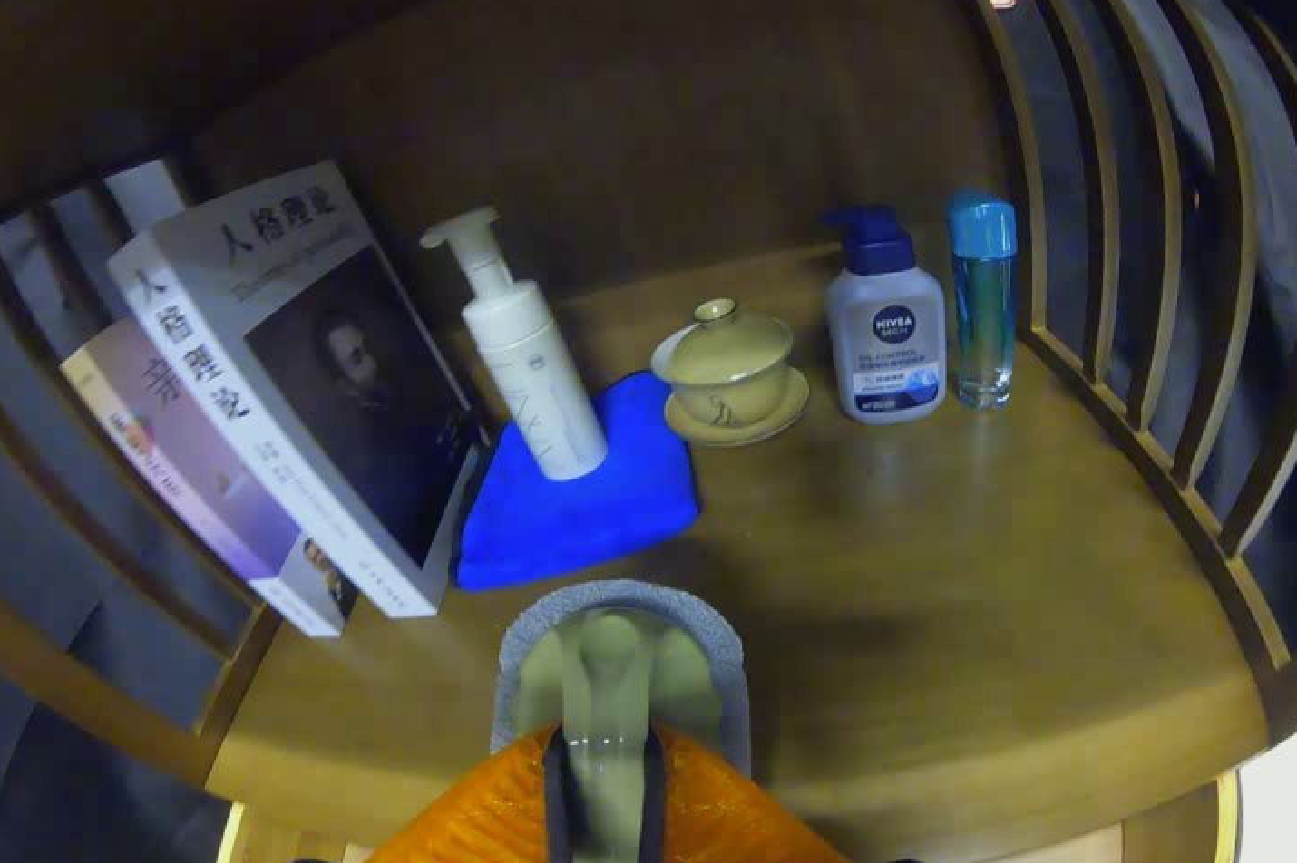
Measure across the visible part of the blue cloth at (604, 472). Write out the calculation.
Actual size ~ 12.6 cm
Opposite edges: (468, 516), (685, 446)
Size in pixels = sqrt((685 - 468)**2 + (516 - 446)**2) = 228 px
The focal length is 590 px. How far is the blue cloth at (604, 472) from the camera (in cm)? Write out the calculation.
Depth = focal length * actual size / size in pixels = 590 * 12.6 / 228 = 32.6 cm
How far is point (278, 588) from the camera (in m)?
0.283
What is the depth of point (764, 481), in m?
0.309
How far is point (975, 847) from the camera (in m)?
0.136
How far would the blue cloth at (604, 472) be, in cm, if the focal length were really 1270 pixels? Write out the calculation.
Depth = focal length * actual size / size in pixels = 1270 * 12.6 / 228 = 70.2 cm
